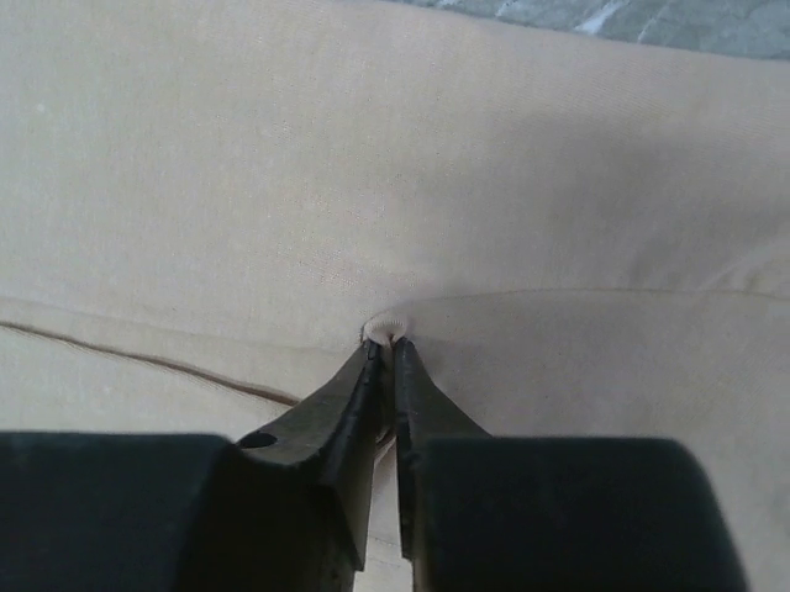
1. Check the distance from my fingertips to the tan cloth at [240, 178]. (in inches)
2.7
